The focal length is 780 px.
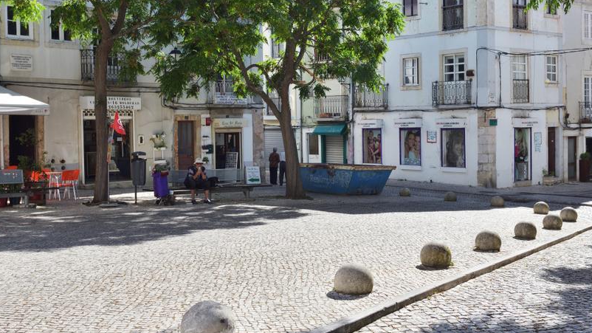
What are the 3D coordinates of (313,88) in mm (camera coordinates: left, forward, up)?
(-537, 23981, 2414)

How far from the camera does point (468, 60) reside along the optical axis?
96.4 feet

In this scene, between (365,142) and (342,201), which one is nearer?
(342,201)

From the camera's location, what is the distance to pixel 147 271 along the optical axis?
977 centimetres

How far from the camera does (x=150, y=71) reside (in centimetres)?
2435

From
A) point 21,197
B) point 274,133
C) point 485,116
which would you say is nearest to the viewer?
point 21,197

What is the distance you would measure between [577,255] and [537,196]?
1412 cm

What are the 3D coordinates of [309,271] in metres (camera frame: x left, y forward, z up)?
(-0.18, 9.90, -1.32)

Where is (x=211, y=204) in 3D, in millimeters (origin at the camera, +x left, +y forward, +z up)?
(2187, 20418, -992)

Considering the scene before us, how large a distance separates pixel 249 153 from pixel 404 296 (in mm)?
23631

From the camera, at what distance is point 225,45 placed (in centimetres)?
2025

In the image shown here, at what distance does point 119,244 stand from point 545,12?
23.9m

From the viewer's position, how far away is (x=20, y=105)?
20659mm

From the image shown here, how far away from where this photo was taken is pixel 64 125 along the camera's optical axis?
25960mm

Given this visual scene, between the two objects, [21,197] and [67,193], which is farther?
[67,193]

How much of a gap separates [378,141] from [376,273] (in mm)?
24192

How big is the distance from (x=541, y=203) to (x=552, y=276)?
864 centimetres

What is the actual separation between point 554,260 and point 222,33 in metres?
11.0

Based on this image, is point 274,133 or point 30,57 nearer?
point 30,57

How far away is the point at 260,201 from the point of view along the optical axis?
70.7 feet

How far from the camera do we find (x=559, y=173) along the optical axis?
31498mm

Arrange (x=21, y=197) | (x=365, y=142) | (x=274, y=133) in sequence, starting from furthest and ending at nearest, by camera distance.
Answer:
1. (x=274, y=133)
2. (x=365, y=142)
3. (x=21, y=197)

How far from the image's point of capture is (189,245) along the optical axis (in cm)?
1225
